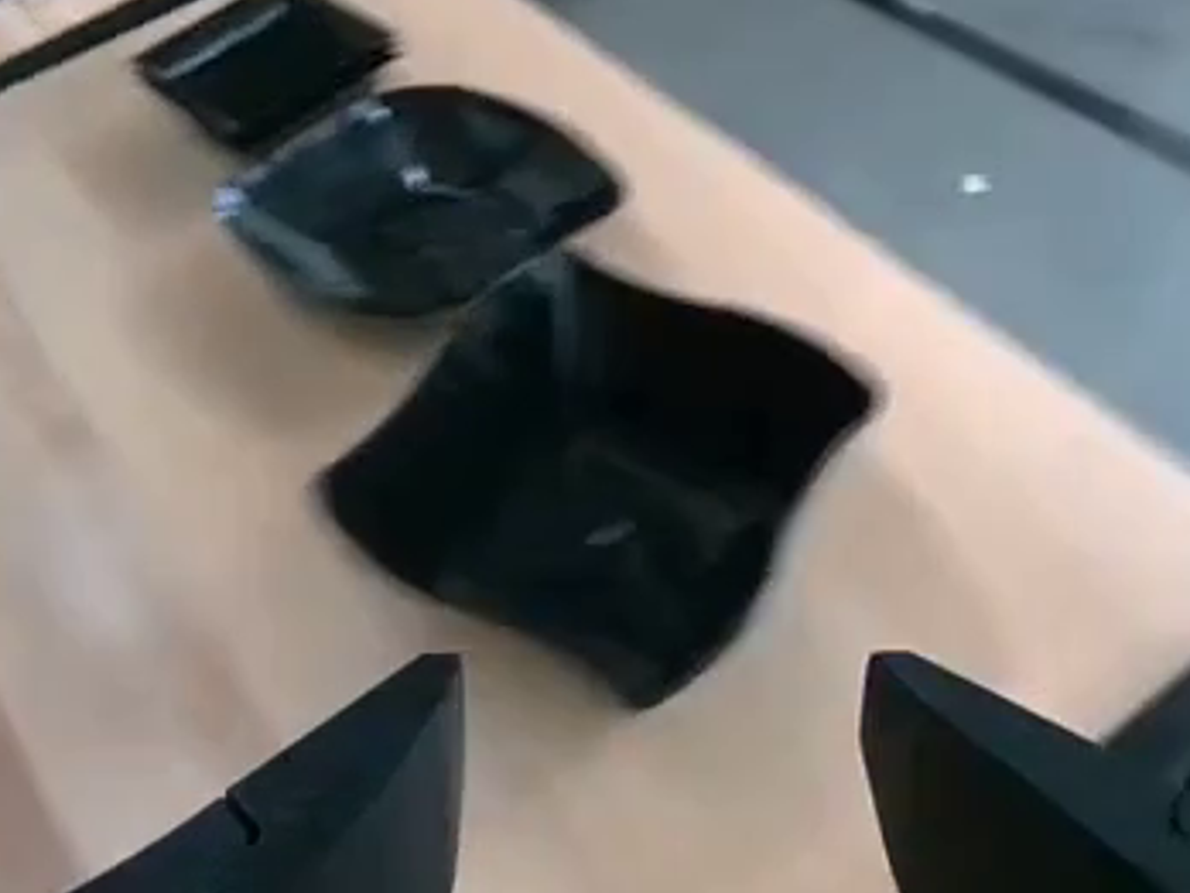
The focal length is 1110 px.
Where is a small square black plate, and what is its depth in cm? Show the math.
Position in the image: (285, 53)
Edge pixels: (185, 110), (351, 15)
Size in pixels = √((351 - 185)² + (110 - 15)²) = 191 px
Physical size ≈ 6.1 cm
Depth = focal length · physical size / size in pixels = 1110 · 6.1 / 191 = 35.5 cm
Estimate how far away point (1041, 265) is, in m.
1.648
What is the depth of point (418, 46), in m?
0.367
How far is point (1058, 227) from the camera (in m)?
1.689
